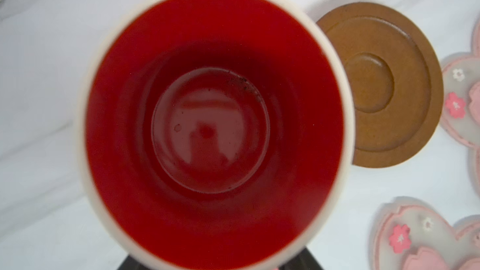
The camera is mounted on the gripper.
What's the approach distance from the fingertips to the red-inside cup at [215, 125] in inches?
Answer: 2.4
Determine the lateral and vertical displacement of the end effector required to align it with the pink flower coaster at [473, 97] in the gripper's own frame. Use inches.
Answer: right by 7.7; up by 0.8
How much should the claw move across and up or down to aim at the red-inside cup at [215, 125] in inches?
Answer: left by 0.1; up by 0.7
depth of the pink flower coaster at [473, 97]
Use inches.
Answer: 6.6
